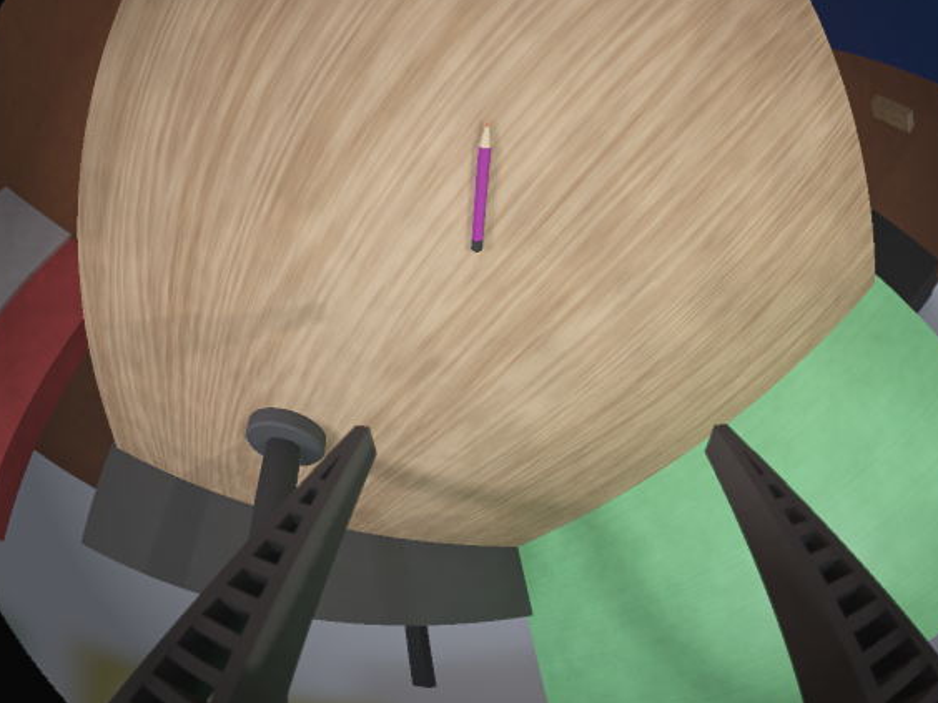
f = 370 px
I need to line up with the spot at pixel (724,57). How far sideways?
Options: right: 12.8 cm | left: 12.8 cm
right: 12.8 cm

For the gripper to line up with the spot at pixel (724,57), what vertical move in the gripper's own frame is needed?
Options: up: 16.3 cm | down: 16.3 cm
up: 16.3 cm

For alignment with the pencil, how should the TCP move across and up or down in its own frame?
Options: left: 3.2 cm and up: 6.0 cm | right: 3.2 cm and down: 6.0 cm | left: 3.2 cm and down: 6.0 cm | right: 3.2 cm and up: 6.0 cm
left: 3.2 cm and up: 6.0 cm

How much does the wrist need to advance for the fingertips to be even with the pencil?
Options: 8.8 cm | 14.4 cm
14.4 cm

sideways + vertical offset from gripper axis to the spot at pixel (604,113)
Options: right: 4.2 cm and down: 10.9 cm | left: 4.2 cm and up: 10.9 cm | right: 4.2 cm and up: 10.9 cm | left: 4.2 cm and down: 10.9 cm
right: 4.2 cm and up: 10.9 cm

